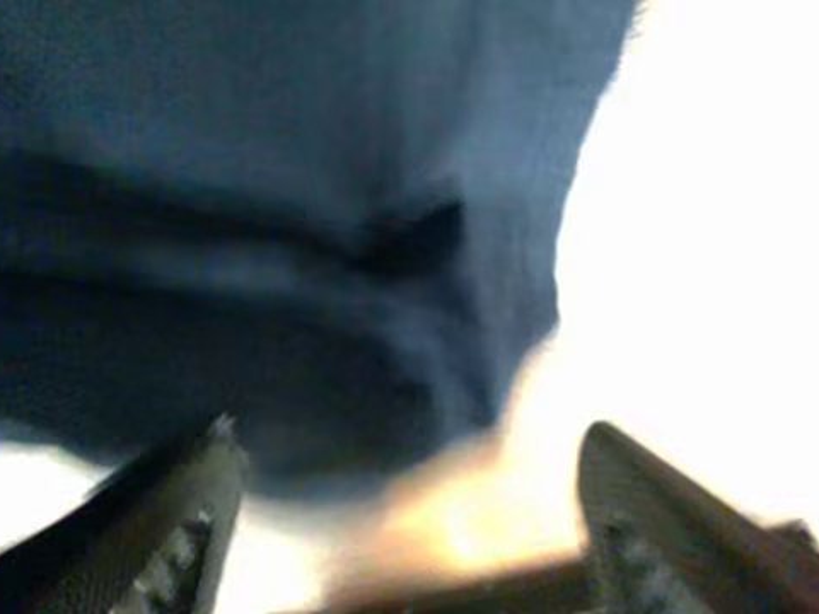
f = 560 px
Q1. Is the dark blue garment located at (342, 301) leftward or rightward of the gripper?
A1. left

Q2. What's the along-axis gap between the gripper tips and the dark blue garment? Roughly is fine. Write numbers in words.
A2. one hundred thirteen millimetres

